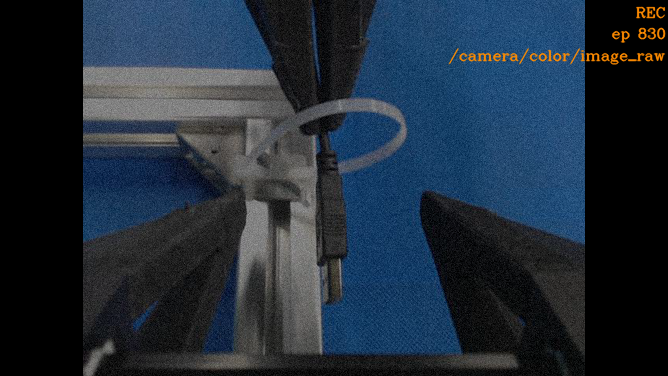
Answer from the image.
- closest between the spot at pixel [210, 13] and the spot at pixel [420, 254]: spot at pixel [420, 254]
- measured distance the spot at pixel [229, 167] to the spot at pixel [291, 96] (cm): 5
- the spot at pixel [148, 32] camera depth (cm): 27
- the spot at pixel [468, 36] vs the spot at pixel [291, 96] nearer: spot at pixel [291, 96]
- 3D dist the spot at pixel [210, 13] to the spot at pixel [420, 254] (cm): 18
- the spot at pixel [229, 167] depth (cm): 20
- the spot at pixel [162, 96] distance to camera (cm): 22
